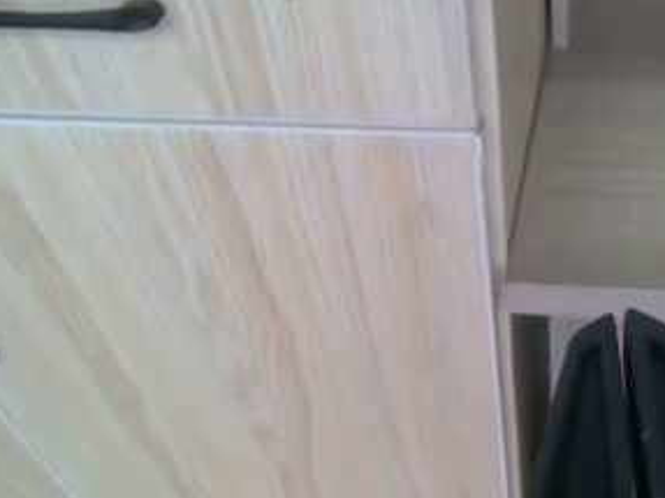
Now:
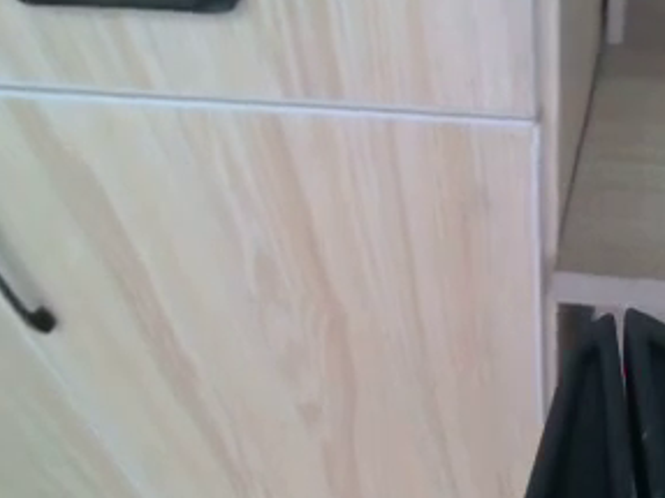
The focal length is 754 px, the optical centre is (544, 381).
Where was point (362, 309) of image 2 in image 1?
[311, 327]
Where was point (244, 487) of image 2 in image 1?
out of view
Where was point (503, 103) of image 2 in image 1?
[442, 114]
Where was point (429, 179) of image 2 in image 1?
[371, 194]
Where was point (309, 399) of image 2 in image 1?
[262, 421]
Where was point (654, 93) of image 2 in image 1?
[601, 97]
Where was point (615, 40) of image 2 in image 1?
[560, 44]
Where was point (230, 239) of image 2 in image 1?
[169, 262]
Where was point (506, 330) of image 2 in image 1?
[459, 343]
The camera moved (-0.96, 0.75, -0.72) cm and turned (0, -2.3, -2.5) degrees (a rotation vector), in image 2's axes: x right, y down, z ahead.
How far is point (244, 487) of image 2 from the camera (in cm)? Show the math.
Same point in image 1: out of view, so can't triangulate
Depth by eye ≈ 73.3 cm
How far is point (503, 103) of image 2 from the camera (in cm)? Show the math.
Same point in image 1: (442, 114)
Lens distortion: small
With the camera's turn undone = (442, 114) rotated by (0, 2.3, 2.5) degrees = (484, 112)
Shift in x = 484 − 503 = -19 px
Pixels from centre = 484 − 544 = -60 px
Depth = (focal length × move right − pixels from centre × move ahead) / shift = (754 × (-0.96) − (-60) × (-0.72)) / (-19) = (-723.84 − 43.2) / (-19) = -767.04 / (-19) = 40.4 cm
